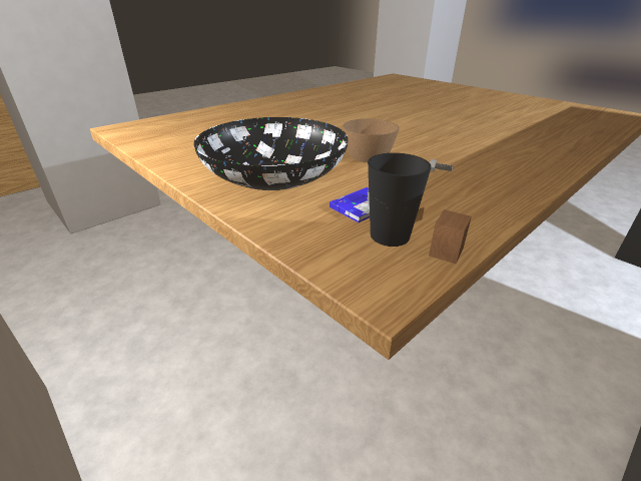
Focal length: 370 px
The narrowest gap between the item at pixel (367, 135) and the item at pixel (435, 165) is 8 cm.
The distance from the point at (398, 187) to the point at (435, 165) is 30 cm.
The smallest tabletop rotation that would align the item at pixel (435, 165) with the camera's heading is 65°.
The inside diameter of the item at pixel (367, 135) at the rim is 11 cm.
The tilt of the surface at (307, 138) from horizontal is 50°.
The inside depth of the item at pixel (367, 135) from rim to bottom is 5 cm.
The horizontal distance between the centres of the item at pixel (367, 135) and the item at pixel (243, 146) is 21 cm.
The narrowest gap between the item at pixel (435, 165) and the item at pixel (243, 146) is 17 cm.
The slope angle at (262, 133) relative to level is 55°.
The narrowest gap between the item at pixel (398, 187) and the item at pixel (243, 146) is 10 cm.
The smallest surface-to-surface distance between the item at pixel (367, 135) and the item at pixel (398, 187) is 22 cm.
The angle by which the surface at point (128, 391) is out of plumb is 90°.
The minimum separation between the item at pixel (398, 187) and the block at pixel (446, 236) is 3 cm.
